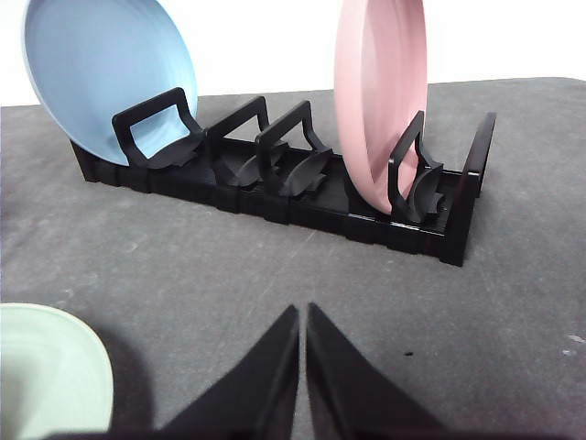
Input: The pink dish @ (380, 102) is how far from pixel (198, 254)? [centimetres]
Output: 20.9 cm
Input: Pixel (454, 170) is how far from pixel (538, 412)? [centimetres]
Output: 27.5 cm
Input: Pixel (542, 108) is how far from pixel (497, 110)? [centimetres]
Output: 6.1 cm
Input: Pixel (298, 82) is how far from pixel (100, 14)? [centimetres]
Output: 33.9 cm
